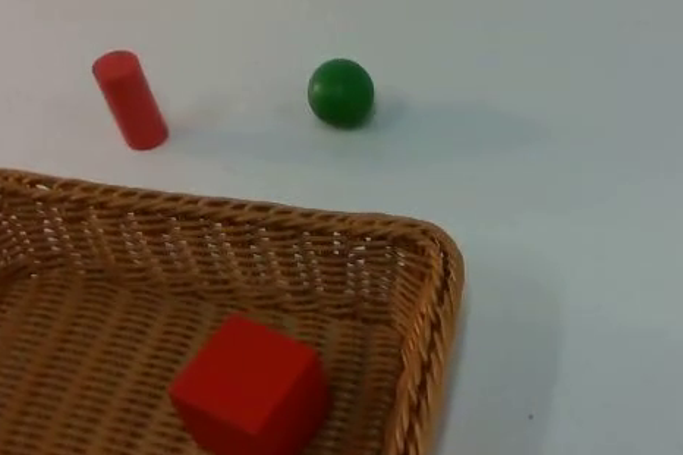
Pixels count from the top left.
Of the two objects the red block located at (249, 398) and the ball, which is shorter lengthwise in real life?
the ball
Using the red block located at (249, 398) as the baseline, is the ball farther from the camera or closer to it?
farther
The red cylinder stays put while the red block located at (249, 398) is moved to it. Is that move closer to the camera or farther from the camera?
farther
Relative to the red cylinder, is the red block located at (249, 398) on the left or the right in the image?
right
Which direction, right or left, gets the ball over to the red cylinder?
left
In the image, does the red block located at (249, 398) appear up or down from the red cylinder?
down
